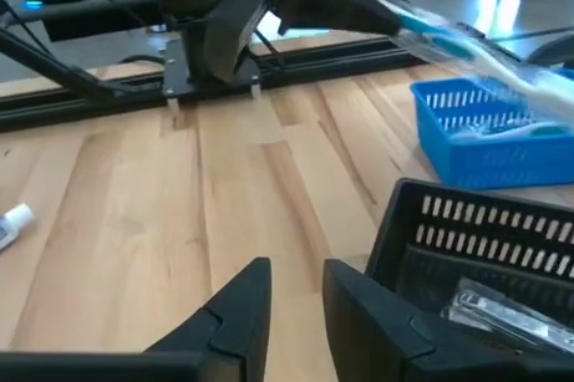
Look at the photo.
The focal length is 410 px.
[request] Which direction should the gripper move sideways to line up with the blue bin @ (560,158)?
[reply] Right.
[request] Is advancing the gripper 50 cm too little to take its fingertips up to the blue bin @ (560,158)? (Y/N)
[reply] N.
